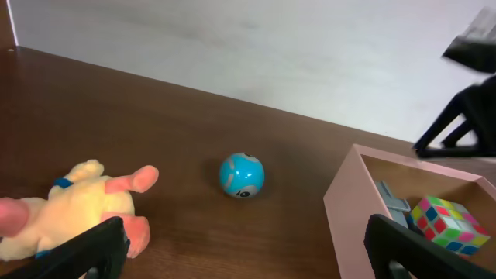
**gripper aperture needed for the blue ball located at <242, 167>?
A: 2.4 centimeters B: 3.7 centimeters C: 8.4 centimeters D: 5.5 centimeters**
D

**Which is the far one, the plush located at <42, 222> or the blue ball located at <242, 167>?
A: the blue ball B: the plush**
A

